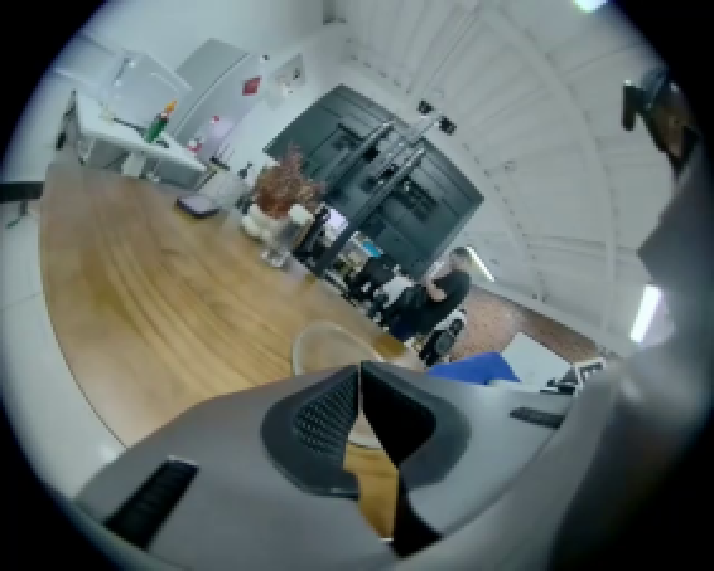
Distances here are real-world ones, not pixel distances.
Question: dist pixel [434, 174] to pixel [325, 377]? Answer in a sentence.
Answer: From pixel [434, 174] to pixel [325, 377] it is 1.055 meters.

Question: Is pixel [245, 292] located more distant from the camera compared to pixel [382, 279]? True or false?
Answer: False

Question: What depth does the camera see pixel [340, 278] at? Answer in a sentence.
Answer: Pixel [340, 278] has a depth from the camera of 3.437 meters.

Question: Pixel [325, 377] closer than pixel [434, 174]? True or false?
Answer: True

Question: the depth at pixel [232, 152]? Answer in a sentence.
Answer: From the lens, pixel [232, 152] is about 1.330 meters away.

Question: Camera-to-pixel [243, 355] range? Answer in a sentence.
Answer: The range from the camera to pixel [243, 355] is 0.166 meters.

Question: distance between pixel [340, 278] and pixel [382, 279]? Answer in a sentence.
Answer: The Euclidean distance from pixel [340, 278] to pixel [382, 279] measures 1.149 meters.

